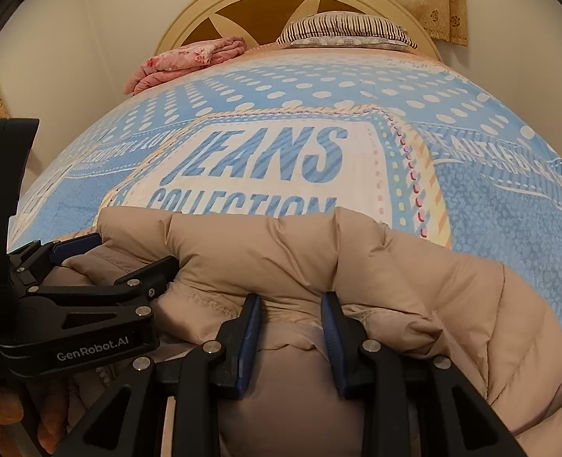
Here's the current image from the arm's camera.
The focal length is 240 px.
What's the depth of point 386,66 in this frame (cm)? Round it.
49cm.
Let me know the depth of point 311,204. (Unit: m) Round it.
0.17m.
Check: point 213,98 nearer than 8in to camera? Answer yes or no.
No.
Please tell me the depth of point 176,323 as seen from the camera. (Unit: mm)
108mm.
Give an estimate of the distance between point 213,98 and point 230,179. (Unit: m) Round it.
0.32m.
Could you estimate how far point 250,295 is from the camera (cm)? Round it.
11cm.
